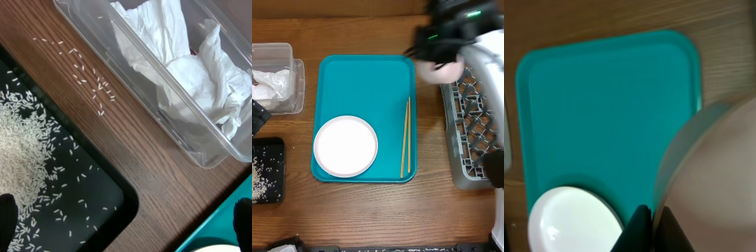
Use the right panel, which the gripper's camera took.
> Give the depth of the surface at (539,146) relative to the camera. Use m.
0.440 m
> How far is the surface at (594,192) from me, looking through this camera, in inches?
15.9 in
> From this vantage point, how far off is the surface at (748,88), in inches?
11.7 in
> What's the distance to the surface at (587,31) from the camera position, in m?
0.385 m
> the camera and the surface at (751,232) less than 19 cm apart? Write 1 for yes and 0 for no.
1
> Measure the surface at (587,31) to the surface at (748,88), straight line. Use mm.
250 mm
